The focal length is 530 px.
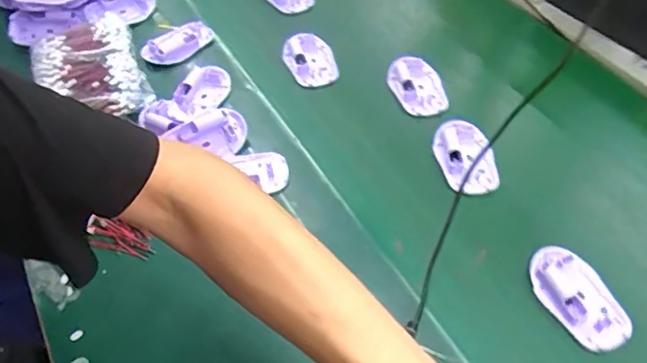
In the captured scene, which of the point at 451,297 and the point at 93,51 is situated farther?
the point at 93,51

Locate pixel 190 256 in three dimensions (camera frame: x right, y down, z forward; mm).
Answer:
(-84, 47, 331)

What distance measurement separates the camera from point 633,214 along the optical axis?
1.752 ft

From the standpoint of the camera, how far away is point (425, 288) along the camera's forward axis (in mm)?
486

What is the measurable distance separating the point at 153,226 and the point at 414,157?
34.8cm

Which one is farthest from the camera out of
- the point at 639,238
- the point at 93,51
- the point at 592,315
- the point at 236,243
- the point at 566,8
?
the point at 566,8

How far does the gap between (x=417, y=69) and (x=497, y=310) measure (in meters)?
0.320

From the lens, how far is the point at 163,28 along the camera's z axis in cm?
70.8

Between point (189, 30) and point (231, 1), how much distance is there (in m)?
0.122

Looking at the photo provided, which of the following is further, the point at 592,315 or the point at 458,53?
the point at 458,53

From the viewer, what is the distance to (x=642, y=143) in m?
0.586

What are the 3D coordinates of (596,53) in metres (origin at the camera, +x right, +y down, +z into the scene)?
(0.351, -0.165, 0.677)

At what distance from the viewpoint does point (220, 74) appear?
646 mm

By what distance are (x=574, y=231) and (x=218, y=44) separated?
48.8 cm

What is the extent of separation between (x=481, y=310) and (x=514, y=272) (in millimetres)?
54

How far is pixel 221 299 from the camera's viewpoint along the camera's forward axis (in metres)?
0.478

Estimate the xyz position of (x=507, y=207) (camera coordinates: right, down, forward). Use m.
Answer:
(0.191, 0.027, 0.546)

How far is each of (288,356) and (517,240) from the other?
249mm

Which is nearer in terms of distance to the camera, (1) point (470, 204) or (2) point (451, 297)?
(2) point (451, 297)

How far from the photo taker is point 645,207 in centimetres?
53.7

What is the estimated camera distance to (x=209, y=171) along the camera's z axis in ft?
1.080

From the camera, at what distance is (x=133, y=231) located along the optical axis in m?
0.522

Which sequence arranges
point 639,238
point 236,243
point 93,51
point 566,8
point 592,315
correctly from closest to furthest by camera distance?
point 236,243 < point 592,315 < point 639,238 < point 93,51 < point 566,8
